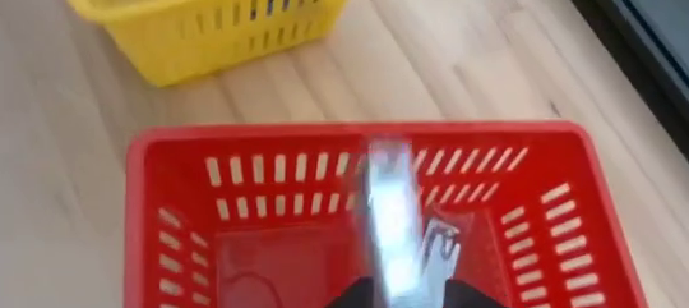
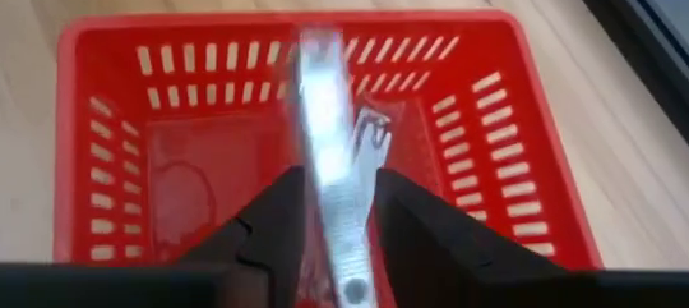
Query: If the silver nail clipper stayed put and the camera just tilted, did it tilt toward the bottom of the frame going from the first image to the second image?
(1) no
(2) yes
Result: 2
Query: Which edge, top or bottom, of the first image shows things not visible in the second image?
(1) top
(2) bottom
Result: 1
